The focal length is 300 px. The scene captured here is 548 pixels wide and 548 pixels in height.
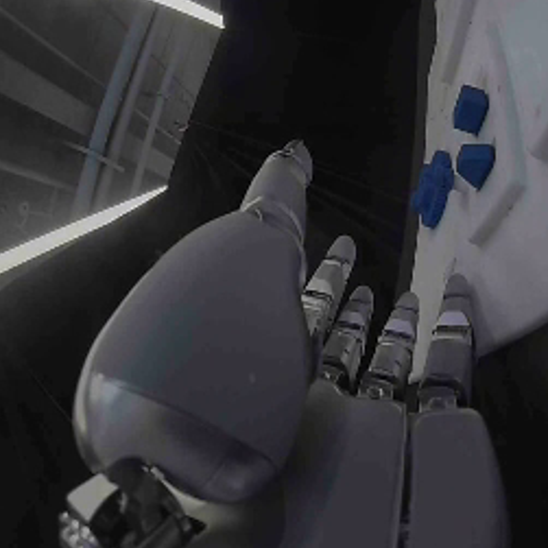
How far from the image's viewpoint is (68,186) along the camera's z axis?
2002mm

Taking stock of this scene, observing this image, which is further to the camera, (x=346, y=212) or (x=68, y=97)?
(x=68, y=97)

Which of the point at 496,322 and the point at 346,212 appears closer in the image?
the point at 496,322

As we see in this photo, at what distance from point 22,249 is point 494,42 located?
1940mm

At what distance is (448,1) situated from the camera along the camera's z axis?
20.8 cm

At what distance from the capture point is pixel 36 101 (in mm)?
1498

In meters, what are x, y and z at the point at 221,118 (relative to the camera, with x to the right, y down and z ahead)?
(-0.289, -0.684, 1.522)

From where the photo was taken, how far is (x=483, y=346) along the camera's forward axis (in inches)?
4.62

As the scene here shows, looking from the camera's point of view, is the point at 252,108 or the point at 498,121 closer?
the point at 498,121

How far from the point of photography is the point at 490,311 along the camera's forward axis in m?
0.118

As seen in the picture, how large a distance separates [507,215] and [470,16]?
0.168 metres

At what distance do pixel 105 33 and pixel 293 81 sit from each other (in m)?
1.700

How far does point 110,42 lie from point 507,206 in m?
2.685

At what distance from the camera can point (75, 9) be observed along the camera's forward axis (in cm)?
151.2

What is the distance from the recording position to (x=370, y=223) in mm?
1088

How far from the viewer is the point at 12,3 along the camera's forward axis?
110.7cm

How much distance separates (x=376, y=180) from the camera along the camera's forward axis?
1.108m

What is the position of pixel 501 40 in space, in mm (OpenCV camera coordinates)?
(137, -99, 121)

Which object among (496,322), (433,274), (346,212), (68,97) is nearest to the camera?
(496,322)

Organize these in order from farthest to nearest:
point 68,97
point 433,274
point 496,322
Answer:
point 68,97
point 433,274
point 496,322

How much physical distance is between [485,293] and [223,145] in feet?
4.800

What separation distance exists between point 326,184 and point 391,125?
13.40 inches

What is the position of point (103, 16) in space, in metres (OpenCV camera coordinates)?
(-1.361, -1.596, 1.711)
